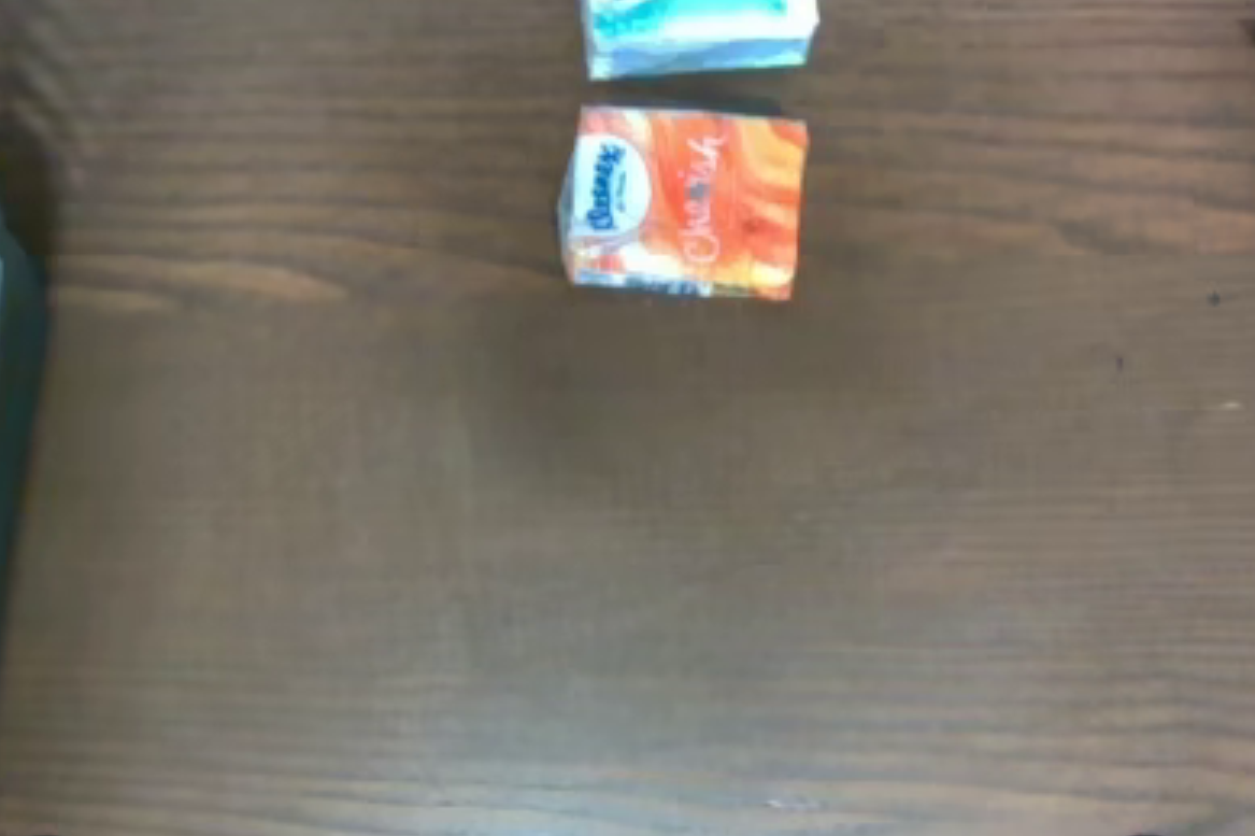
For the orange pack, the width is 7.2 cm.
